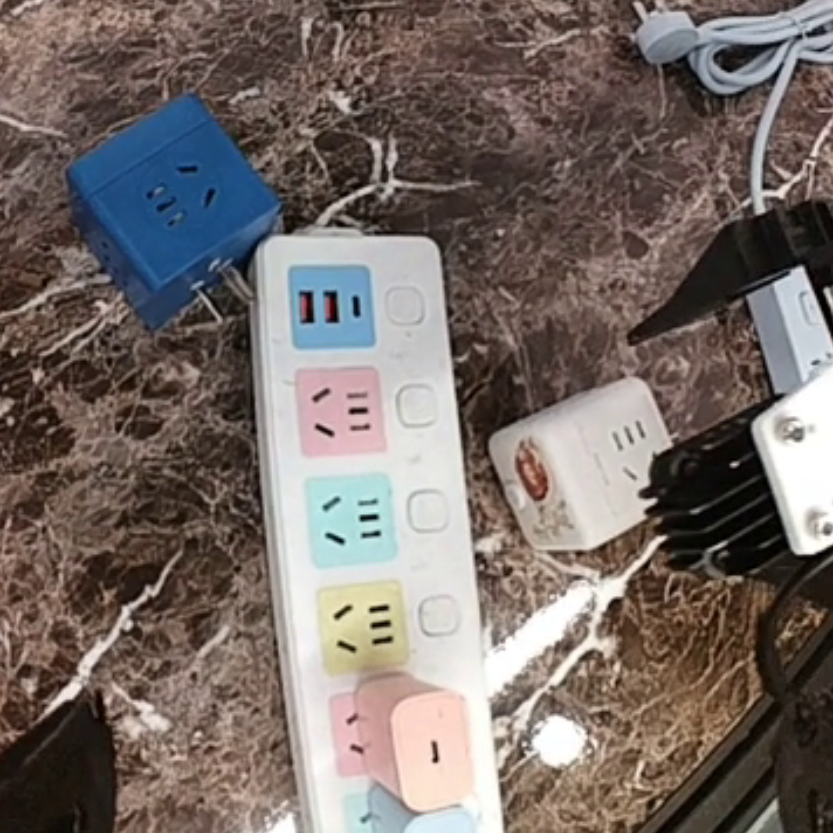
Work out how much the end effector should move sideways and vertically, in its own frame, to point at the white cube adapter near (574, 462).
Move the gripper 5.0 cm right and 8.5 cm down.
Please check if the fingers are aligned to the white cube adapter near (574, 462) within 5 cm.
No
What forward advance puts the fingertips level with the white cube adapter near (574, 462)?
19.8 cm ahead.
